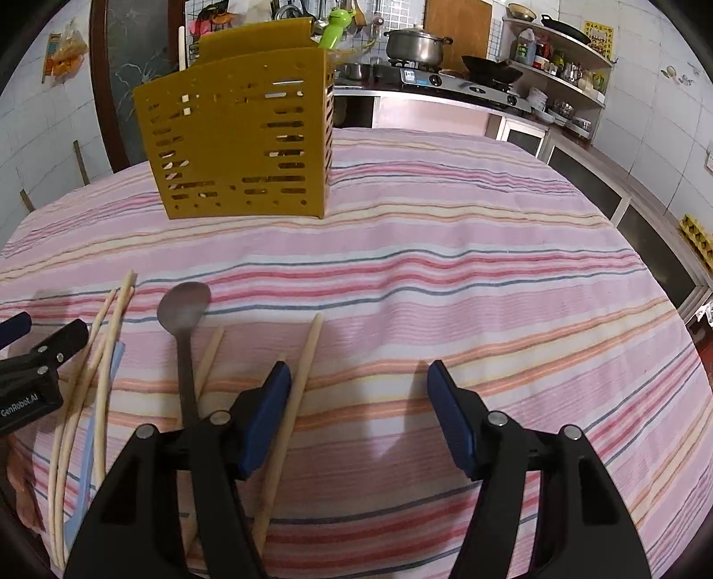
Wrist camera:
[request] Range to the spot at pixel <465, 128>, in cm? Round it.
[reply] The camera is 98 centimetres from the spot at pixel <465, 128>.
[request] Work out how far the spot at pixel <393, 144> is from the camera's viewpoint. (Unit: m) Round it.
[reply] That's 0.31 metres.
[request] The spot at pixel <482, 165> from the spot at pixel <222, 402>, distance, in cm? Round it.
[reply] 36 centimetres
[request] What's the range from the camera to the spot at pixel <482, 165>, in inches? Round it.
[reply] The camera is 12 inches from the spot at pixel <482, 165>.
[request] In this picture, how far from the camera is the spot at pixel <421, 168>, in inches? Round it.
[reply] I'd estimate 11 inches.
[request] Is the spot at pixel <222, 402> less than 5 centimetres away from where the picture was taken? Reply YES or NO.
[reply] NO
